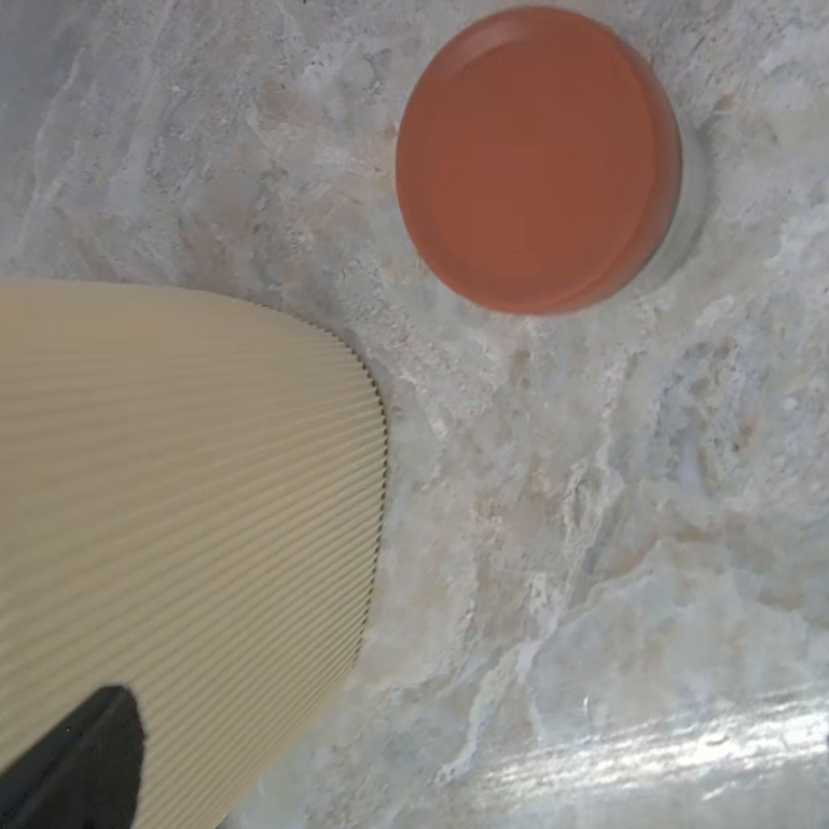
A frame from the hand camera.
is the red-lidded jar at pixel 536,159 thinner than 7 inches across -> Yes.
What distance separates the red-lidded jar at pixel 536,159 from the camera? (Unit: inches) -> About 8.2 inches.
